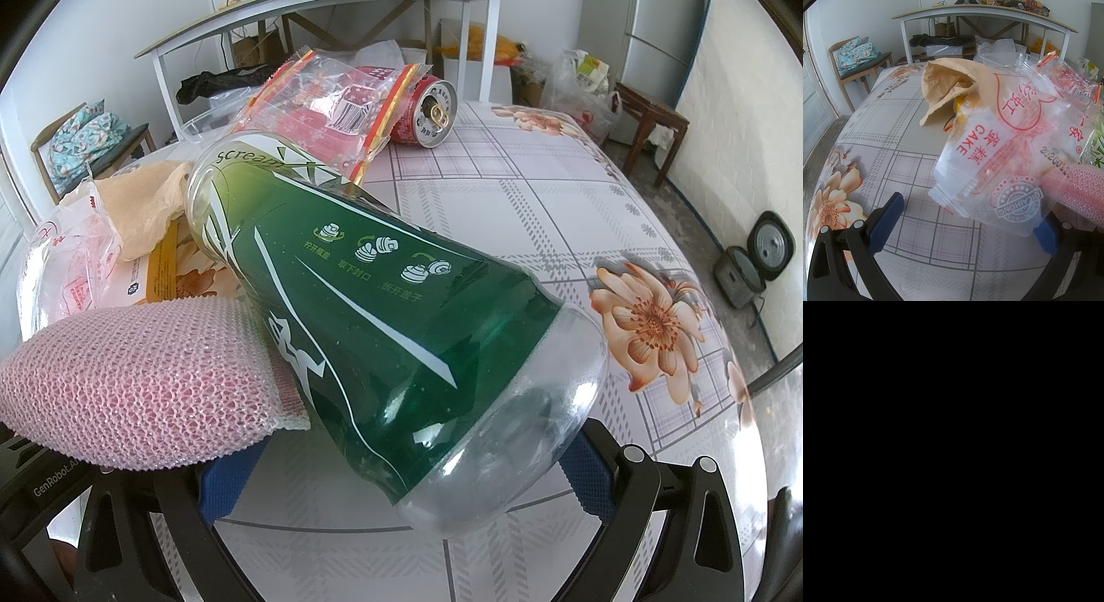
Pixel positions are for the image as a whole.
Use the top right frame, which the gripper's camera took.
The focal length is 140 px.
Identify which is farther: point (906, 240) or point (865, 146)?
point (865, 146)

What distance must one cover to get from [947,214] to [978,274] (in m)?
0.056

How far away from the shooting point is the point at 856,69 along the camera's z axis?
2.587 ft

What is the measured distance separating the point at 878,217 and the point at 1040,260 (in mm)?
126

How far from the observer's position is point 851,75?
0.748m

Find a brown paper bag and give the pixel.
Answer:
[951,83]

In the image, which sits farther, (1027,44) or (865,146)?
(1027,44)

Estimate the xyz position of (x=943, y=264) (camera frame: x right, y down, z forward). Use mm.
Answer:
(-9, 86, 83)

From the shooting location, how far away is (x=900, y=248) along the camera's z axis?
3.54 inches

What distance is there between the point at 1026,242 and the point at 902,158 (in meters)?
0.143

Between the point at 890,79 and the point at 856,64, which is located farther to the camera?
the point at 856,64

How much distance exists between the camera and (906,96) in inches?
8.80

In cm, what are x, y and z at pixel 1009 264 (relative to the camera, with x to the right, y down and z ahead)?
(4.2, 8.7, 7.8)

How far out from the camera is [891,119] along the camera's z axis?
0.614ft

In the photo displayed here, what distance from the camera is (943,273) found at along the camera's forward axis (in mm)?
78

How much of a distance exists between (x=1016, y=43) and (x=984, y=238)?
1.670 m

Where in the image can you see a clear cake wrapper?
[1002, 148]

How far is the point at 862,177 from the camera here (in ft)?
0.432

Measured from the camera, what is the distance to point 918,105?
0.667 ft
